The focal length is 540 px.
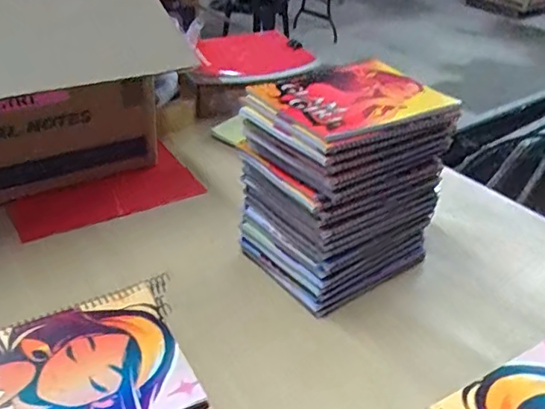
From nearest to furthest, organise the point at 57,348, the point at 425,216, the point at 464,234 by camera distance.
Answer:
the point at 57,348
the point at 425,216
the point at 464,234

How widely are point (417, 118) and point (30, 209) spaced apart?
0.592 meters

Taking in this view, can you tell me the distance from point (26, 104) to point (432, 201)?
54.9 centimetres

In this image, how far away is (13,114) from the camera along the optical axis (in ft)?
2.402

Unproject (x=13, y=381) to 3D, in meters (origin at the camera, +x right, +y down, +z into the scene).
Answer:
(-0.208, 0.142, 0.434)

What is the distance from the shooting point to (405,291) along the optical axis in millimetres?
721

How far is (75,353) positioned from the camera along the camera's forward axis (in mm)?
466

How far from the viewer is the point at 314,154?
1.797 ft

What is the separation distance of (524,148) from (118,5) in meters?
2.197

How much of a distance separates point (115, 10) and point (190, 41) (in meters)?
0.515

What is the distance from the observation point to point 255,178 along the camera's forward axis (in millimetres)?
681

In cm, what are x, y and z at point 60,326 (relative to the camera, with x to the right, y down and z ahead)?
(-19.0, 10.9, 48.6)

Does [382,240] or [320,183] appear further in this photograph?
[382,240]

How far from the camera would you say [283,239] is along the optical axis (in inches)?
26.40

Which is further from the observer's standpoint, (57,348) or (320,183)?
(320,183)

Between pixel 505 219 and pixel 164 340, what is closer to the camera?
pixel 164 340

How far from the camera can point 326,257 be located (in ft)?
2.021

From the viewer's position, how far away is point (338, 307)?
66.4cm

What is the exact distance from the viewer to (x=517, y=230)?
80.7 centimetres

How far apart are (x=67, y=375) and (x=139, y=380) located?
0.059 meters

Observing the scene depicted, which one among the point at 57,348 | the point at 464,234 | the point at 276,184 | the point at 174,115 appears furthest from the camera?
the point at 174,115

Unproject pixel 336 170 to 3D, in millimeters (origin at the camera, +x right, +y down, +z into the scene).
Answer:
(64, -34, 540)

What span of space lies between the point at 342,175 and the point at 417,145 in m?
0.117
